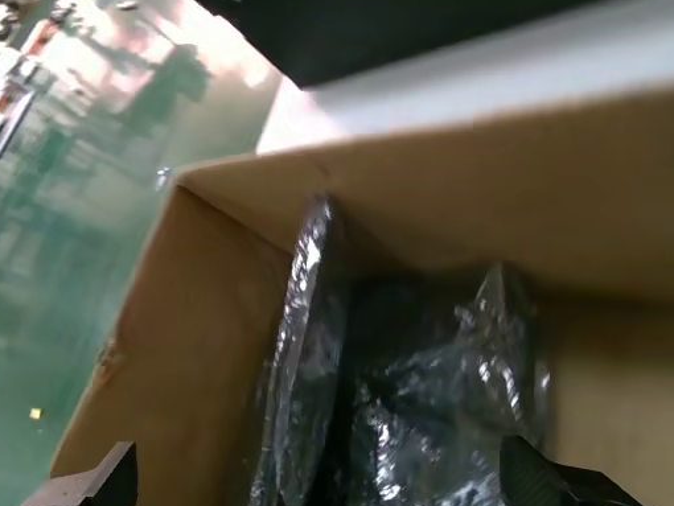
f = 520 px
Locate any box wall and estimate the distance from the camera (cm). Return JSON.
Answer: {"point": [213, 360], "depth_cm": 31.9}
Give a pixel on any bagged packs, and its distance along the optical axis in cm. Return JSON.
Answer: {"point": [436, 439], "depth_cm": 27.3}
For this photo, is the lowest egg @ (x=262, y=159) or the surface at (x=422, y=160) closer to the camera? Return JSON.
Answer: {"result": null}
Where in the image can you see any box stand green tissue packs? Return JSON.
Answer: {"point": null}
